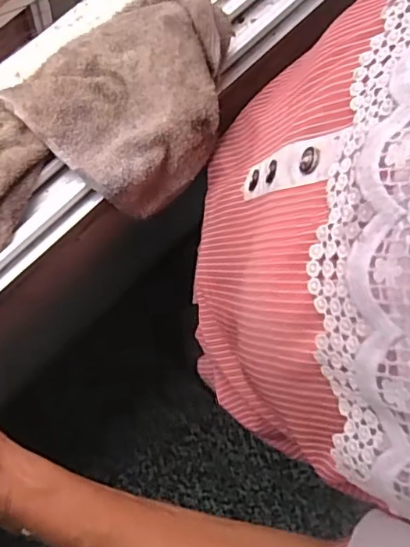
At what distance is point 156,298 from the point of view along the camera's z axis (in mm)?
1271

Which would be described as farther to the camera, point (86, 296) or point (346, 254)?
point (86, 296)

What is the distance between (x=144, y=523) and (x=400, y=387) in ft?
0.649

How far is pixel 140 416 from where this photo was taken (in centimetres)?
125.5

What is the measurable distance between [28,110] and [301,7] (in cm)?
26.0

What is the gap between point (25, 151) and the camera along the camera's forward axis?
40.9 centimetres

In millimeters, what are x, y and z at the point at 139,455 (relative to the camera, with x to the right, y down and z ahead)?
(-149, 383, 1233)

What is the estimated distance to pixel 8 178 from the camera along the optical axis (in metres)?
0.399

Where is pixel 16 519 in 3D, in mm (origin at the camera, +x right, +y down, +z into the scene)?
(-114, 144, 339)

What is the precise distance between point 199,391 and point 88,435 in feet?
0.872

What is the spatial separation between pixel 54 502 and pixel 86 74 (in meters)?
0.317

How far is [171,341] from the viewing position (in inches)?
50.79

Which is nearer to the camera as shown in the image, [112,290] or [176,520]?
[176,520]

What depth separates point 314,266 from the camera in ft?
0.844

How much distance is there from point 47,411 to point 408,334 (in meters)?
1.078

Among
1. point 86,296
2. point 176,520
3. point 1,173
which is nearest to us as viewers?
point 176,520

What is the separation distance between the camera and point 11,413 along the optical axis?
1.148 metres

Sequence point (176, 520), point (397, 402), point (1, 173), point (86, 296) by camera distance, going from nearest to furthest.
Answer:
point (397, 402)
point (176, 520)
point (1, 173)
point (86, 296)

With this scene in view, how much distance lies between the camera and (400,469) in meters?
0.233

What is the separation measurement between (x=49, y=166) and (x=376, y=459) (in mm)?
307

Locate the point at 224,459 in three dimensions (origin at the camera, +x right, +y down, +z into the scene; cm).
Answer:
(3.4, 39.7, 128.2)

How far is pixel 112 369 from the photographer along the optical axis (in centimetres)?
124.5

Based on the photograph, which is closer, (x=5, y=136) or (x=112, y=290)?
(x=5, y=136)
